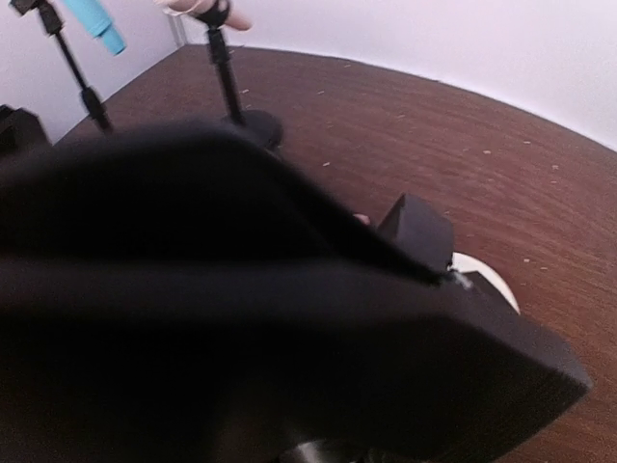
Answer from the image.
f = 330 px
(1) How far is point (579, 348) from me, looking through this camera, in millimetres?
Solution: ~236 millimetres
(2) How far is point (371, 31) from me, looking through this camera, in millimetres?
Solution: ~538 millimetres
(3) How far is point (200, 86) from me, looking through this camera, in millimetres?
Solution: ~577 millimetres
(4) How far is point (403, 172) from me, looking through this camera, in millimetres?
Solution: ~389 millimetres
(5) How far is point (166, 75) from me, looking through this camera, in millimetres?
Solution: ~639 millimetres
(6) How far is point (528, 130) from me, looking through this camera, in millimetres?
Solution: ~428 millimetres
